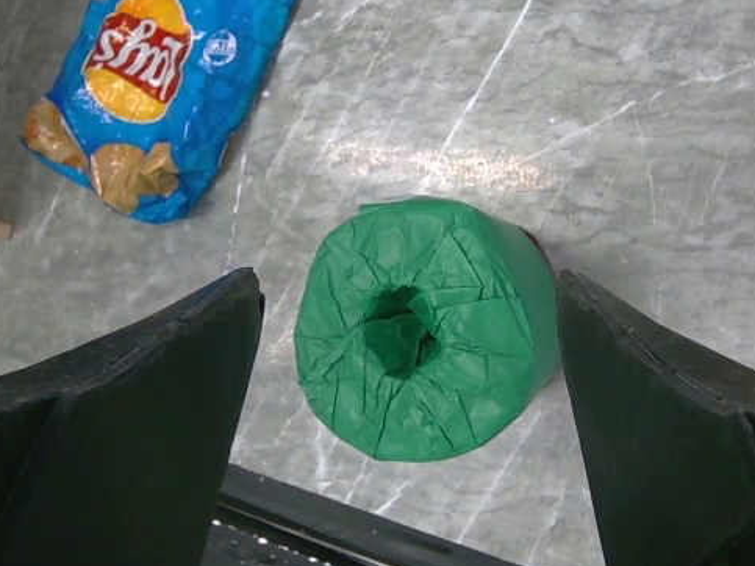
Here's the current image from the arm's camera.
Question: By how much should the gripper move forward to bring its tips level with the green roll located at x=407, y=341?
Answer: 0.050 m

